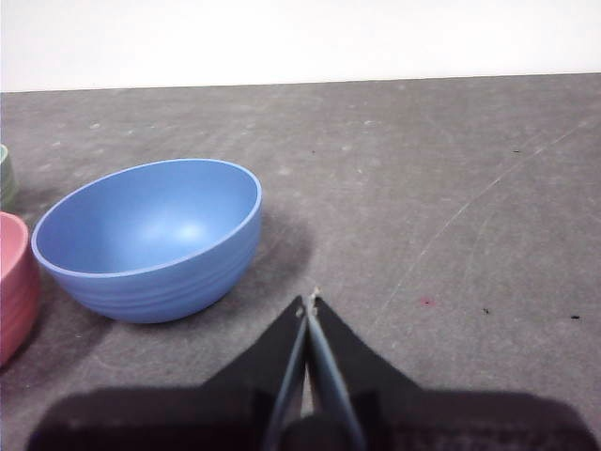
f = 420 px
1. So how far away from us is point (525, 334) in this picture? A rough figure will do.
26 centimetres
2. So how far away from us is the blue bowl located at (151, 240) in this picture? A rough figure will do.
35 centimetres
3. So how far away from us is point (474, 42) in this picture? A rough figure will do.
67 centimetres
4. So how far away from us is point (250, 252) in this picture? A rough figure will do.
29 centimetres
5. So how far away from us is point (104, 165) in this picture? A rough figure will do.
53 centimetres
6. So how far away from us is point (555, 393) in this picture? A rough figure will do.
23 centimetres
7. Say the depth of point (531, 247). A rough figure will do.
32 centimetres
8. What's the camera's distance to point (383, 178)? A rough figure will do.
44 centimetres
